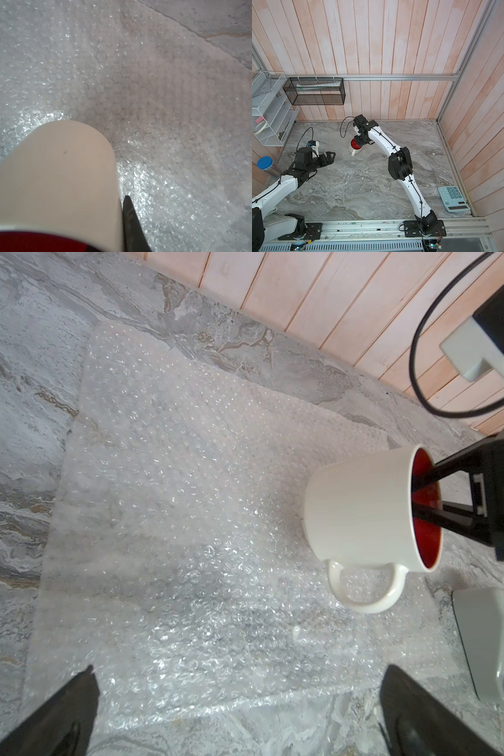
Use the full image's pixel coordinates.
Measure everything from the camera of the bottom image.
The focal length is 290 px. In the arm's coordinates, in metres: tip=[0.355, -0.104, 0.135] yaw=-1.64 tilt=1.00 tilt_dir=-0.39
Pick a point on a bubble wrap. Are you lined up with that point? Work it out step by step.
Bubble wrap: pixel (180, 529)
Where the gripper would land if lowered straight down: (159, 673)
Gap right in the image ≈ 0.005 m
Gap up in the image ≈ 0.097 m
Image right, in the arm's axes = (cos(yaw), sin(yaw)) = (cos(-1.64), sin(-1.64)) = (-0.069, -0.998)
Image up, in the arm's axes = (-sin(yaw), cos(yaw)) = (0.998, -0.069)
Move = gap right × image right + gap up × image up = 0.005 × (-0.069, -0.998) + 0.097 × (0.998, -0.069) = (0.096, -0.012) m
New position = tip + move = (0.355, -0.104) + (0.096, -0.012) = (0.451, -0.116) m
Distance to move = √(0.096² + (-0.012)²) = 0.097 m
Lined up (within 0.02 m)? 0.097 ≥ 0.02, so no
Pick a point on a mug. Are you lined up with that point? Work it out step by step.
Mug: pixel (359, 506)
Where the gripper would land if lowered straight down: (159, 673)
Gap right in the image ≈ 0.108 m
Gap up in the image ≈ 0.097 m
Image right, in the arm's axes = (cos(yaw), sin(yaw)) = (cos(-1.64), sin(-1.64)) = (-0.069, -0.998)
Image up, in the arm's axes = (-sin(yaw), cos(yaw)) = (0.998, -0.069)
Move = gap right × image right + gap up × image up = 0.108 × (-0.069, -0.998) + 0.097 × (0.998, -0.069) = (0.089, -0.114) m
New position = tip + move = (0.355, -0.104) + (0.089, -0.114) = (0.444, -0.218) m
Distance to move = √(0.089² + (-0.114)²) = 0.145 m
Lined up (within 0.02 m)? 0.145 ≥ 0.02, so no
